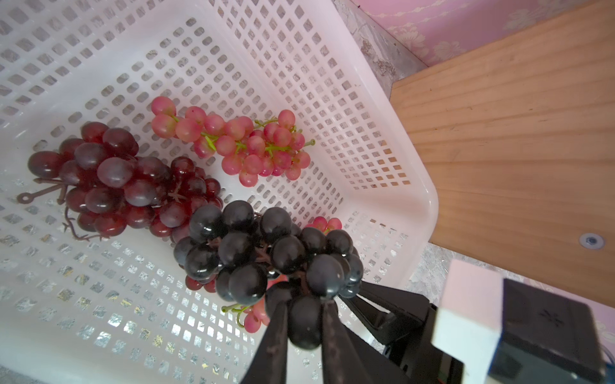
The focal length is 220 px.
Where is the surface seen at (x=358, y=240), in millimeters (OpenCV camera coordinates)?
(66, 60, 264)

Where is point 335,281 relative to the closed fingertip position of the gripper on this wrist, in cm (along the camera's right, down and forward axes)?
(1.4, -1.2, 0.1)

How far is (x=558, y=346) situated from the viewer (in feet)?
0.228

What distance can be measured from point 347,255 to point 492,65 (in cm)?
23.3

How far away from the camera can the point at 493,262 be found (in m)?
0.189

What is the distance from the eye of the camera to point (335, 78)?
188 mm

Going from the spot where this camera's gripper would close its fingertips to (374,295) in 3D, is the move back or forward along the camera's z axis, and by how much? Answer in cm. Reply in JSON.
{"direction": "forward", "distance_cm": 7.3}

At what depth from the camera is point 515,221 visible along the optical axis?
0.588 feet

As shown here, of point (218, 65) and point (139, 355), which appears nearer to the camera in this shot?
point (139, 355)

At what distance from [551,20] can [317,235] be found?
0.257 m

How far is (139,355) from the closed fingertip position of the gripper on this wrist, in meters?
0.125

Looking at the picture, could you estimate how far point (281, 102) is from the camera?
0.803 ft

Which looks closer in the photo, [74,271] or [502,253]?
[74,271]

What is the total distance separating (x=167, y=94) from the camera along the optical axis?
206mm

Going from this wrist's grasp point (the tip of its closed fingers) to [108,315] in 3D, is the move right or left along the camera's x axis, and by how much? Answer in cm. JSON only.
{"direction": "left", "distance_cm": 12.9}

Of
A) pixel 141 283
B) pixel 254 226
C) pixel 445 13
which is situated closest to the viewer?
pixel 254 226

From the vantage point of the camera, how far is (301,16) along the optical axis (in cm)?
16.8

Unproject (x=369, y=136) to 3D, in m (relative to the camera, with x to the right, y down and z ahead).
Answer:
(0.064, -0.049, 0.215)

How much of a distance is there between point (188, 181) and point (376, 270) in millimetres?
202

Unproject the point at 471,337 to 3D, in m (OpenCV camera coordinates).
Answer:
(0.064, 0.054, 0.084)

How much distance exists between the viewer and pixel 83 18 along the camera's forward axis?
5.83 inches

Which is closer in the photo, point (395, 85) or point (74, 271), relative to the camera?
point (74, 271)

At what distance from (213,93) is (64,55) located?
0.338 ft

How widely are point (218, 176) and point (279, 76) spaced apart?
0.116m

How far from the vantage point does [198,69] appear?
0.212 metres

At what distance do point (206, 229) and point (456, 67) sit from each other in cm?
29.8

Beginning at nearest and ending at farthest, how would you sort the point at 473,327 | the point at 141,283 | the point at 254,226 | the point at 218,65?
the point at 473,327, the point at 254,226, the point at 141,283, the point at 218,65
